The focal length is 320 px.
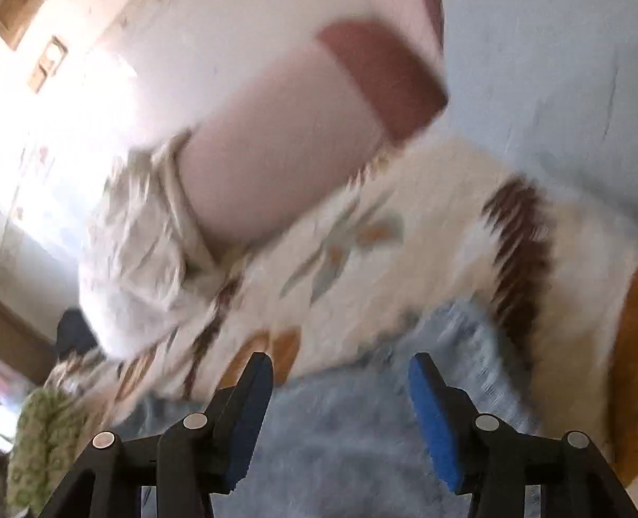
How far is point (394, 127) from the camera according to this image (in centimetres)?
44.4

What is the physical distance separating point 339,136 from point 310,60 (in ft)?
0.490

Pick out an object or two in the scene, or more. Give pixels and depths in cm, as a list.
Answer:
- denim (338, 482): 18.7 cm

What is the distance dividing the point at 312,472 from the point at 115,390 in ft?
1.823

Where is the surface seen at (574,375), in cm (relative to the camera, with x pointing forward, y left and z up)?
(14.2, -15.5, -6.9)

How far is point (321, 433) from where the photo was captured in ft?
0.733

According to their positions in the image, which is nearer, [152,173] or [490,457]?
[490,457]

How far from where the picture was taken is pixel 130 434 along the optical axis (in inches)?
14.07

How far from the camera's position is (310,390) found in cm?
25.8

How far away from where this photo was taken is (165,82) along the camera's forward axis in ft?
2.068

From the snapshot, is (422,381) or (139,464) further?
(422,381)

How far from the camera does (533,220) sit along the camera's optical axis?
0.230 m

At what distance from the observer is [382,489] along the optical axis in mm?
166

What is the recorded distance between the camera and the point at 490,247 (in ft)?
0.804

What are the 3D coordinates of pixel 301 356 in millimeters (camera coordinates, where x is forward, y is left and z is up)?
(300, 17, -93)

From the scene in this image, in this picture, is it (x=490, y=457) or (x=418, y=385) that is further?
(x=418, y=385)

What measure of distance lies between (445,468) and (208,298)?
0.483 meters

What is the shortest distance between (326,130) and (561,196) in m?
0.338
